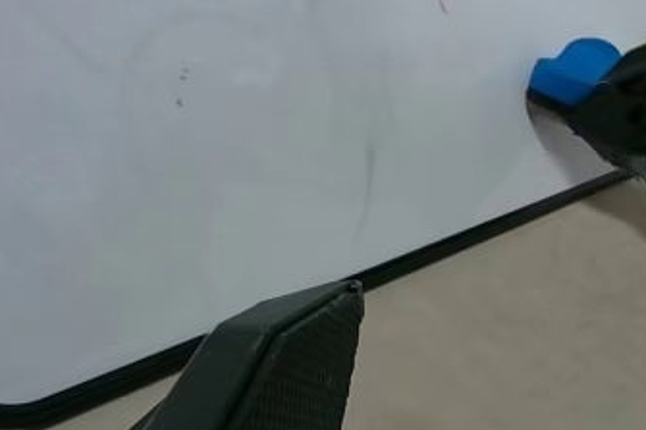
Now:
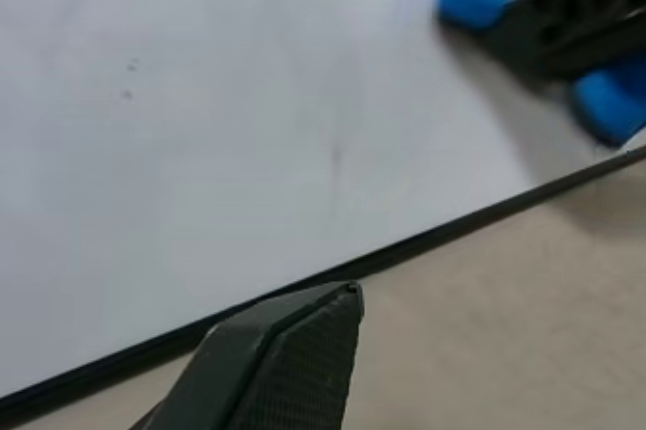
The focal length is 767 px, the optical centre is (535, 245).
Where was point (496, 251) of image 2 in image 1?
[521, 253]
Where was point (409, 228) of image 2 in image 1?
[439, 230]
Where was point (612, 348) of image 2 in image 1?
[633, 346]
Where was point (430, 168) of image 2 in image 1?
[459, 173]
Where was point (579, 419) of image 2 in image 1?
[602, 414]
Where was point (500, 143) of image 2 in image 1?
[525, 149]
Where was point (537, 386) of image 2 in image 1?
[562, 382]
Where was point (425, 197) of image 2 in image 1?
[453, 201]
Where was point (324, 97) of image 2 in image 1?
[360, 105]
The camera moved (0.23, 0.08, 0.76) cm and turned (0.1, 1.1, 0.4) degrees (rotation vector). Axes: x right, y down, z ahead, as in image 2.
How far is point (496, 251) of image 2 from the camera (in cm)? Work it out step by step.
Same point in image 1: (521, 253)
Lens distortion: small
Without the rotation = (521, 253) rotated by (-0.1, -1.1, -0.4) degrees = (506, 254)
Parallax in x = 506 − 496 = 10 px
Pixels from centre = 506 − 535 = -29 px
Depth = (focal length × move right − pixels from centre × move ahead) ÷ parallax = (767 × 0.23 − (-29) × 0.76) ÷ 10 = (176.41 − (-22.04)) ÷ 10 = 198.45 ÷ 10 = 19.8 cm
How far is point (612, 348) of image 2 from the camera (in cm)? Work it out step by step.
Same point in image 1: (633, 346)
Lens distortion: small
Without the rotation = (633, 346) rotated by (-0.1, -1.1, -0.4) degrees = (619, 346)
Parallax in x = 619 − 612 = 7 px, too small to triangulate
Estimated depth ≈ 16.8 cm
